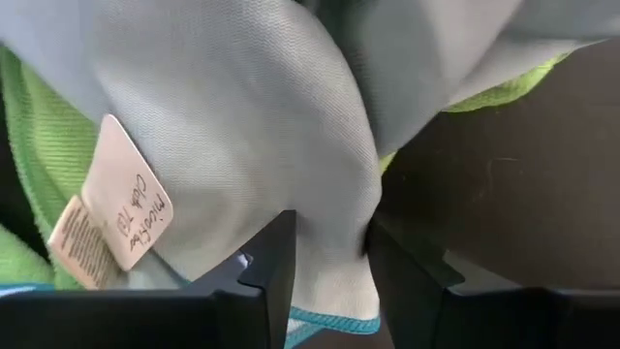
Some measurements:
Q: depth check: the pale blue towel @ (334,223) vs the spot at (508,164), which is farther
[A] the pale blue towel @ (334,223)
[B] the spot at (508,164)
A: [B]
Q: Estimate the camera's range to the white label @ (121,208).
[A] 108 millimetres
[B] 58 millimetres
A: [A]
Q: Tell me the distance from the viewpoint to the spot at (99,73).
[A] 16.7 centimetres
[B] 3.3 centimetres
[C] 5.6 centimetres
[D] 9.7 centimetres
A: [D]
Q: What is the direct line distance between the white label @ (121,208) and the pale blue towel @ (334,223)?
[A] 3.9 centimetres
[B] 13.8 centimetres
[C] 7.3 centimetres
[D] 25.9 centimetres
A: [C]
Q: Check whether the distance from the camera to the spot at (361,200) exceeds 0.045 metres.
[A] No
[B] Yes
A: [B]
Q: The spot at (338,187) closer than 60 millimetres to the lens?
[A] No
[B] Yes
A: [A]
